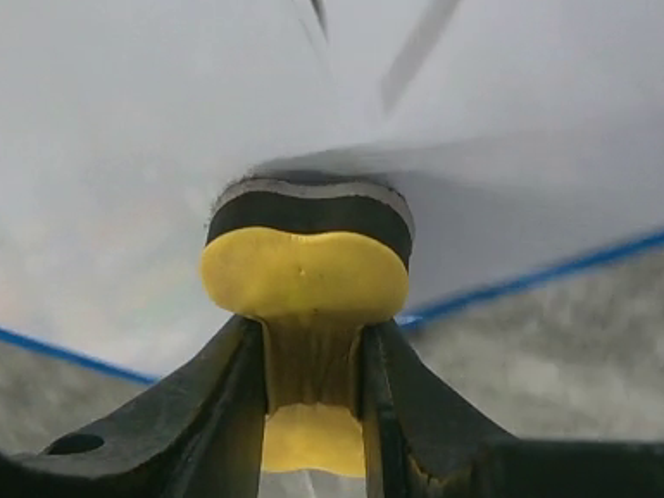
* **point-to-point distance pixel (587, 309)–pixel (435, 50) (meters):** 0.11
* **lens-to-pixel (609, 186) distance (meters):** 0.14
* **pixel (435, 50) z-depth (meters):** 0.11
